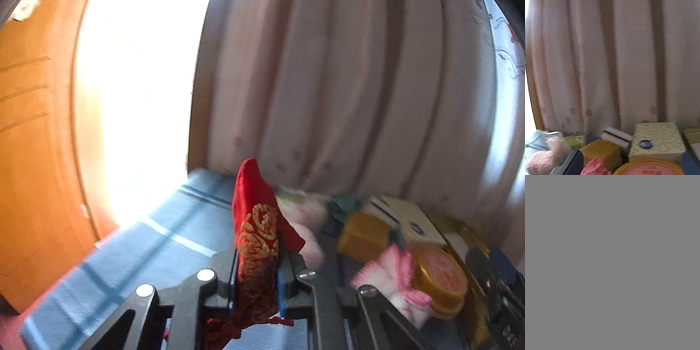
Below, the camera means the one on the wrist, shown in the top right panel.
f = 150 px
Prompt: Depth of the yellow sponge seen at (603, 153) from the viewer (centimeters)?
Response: 23.7 cm.

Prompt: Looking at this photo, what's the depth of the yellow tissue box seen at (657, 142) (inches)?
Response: 9.1 in.

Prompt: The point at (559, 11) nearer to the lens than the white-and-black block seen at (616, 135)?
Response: No.

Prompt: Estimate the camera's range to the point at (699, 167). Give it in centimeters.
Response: 7.0 cm.

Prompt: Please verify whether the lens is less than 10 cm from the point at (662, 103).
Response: No.

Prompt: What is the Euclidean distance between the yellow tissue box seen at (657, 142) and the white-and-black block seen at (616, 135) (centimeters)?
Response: 7.8 cm.

